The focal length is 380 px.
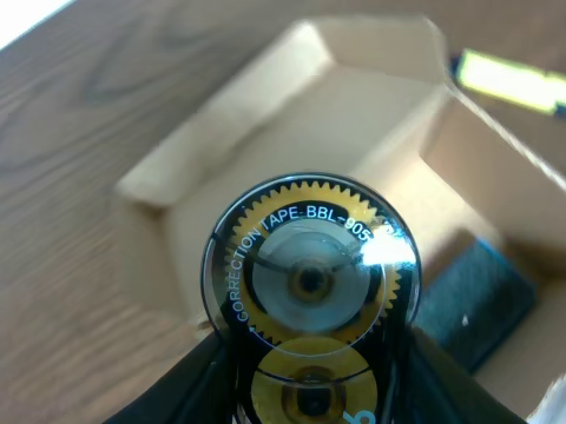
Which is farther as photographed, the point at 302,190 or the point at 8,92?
the point at 8,92

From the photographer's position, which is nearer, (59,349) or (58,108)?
(59,349)

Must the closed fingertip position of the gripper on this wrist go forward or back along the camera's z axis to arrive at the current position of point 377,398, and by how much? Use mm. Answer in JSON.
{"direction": "back", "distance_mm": 19}

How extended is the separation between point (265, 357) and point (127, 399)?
267 millimetres

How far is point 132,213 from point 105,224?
0.152 ft

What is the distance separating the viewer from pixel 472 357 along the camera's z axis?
23.6cm

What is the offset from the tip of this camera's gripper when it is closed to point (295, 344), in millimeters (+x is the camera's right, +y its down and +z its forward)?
(-4, -6, -16)

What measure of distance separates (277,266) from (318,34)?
26.2 cm

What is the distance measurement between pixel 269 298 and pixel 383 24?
20.1 centimetres

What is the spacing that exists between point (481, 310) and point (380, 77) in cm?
16.8

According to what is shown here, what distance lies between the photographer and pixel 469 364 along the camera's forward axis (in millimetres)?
235

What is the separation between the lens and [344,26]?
0.258 metres

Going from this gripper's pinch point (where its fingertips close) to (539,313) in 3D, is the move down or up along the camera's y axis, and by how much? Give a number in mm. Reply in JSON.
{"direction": "down", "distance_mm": 31}

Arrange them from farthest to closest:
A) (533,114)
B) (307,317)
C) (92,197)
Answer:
(92,197) → (533,114) → (307,317)

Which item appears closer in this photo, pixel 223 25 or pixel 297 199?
pixel 297 199

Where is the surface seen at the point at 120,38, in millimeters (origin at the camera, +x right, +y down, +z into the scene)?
(-152, -164, 372)

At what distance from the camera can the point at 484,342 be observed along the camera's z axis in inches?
9.31

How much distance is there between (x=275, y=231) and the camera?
0.270ft

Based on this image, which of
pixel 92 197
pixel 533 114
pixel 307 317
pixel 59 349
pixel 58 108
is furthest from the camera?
pixel 58 108

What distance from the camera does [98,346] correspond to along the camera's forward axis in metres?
0.309

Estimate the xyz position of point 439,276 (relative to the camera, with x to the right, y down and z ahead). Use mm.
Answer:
(104, 43, 248)

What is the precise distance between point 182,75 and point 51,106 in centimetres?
12.5

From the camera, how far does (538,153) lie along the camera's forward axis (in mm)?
285

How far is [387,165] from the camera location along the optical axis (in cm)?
23.8

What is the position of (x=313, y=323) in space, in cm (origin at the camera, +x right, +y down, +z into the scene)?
(0.6, 2.3, 7.9)

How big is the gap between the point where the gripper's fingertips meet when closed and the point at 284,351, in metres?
0.017

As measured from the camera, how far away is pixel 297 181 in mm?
82
